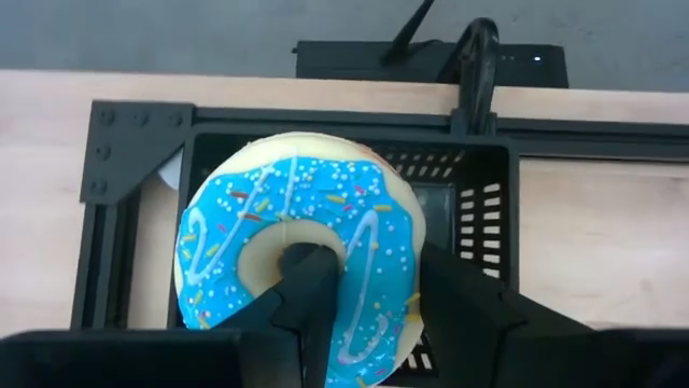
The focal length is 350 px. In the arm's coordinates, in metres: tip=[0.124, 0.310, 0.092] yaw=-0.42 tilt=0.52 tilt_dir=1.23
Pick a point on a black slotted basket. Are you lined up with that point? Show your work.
Black slotted basket: pixel (474, 217)
Where the gripper would land: (378, 258)
Error right in the image: about 0.054 m
Error up in the image: about 0.021 m
Image right, in the arm's axes = (cos(yaw), sin(yaw)) = (cos(-0.42), sin(-0.42)) = (0.913, -0.408)
Image up, in the arm's axes = (-sin(yaw), cos(yaw)) = (0.408, 0.913)
Move = error right * image right + error up * image up = 0.054 * (0.913, -0.408) + 0.021 * (0.408, 0.913) = (0.058, -0.003) m
Target = tip + move = (0.124, 0.310) + (0.058, -0.003) = (0.182, 0.307) m
Length of the move = sqrt(0.058^2 + (-0.003)^2) = 0.058 m
Lined up (within 0.02 m)? 0.058 >= 0.02, so no
